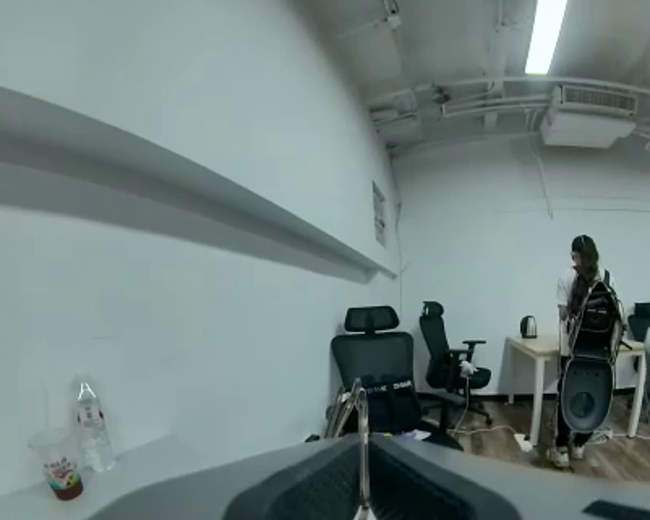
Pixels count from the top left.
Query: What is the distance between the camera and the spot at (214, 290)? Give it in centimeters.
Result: approx. 78.3 cm
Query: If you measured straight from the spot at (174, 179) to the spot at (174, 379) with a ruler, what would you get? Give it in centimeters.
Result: approx. 56.3 cm
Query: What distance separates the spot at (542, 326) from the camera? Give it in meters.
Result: approx. 1.907 m
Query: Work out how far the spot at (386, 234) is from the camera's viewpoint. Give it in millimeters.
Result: approx. 2402 mm
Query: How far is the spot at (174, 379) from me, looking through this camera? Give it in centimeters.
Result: approx. 58.9 cm
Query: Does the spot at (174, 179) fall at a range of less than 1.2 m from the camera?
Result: yes
